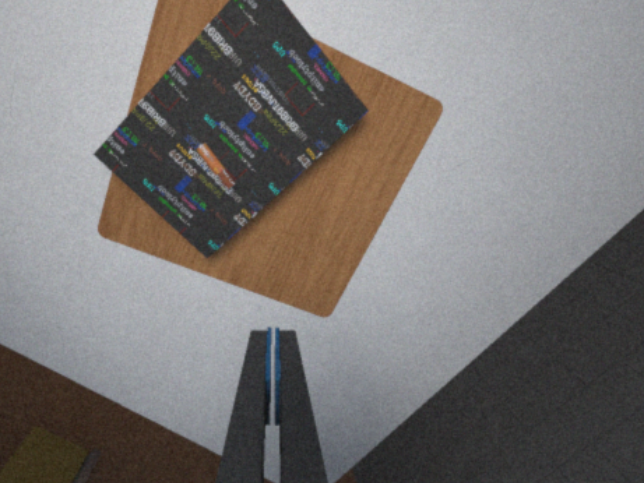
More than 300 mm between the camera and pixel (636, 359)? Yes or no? Yes.
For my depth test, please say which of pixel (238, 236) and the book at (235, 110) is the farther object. Pixel (238, 236).
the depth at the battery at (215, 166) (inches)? 10.7 in.
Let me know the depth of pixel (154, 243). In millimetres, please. 316 mm.
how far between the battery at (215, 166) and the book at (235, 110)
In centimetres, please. 5.1 cm.
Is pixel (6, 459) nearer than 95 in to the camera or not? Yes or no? Yes.
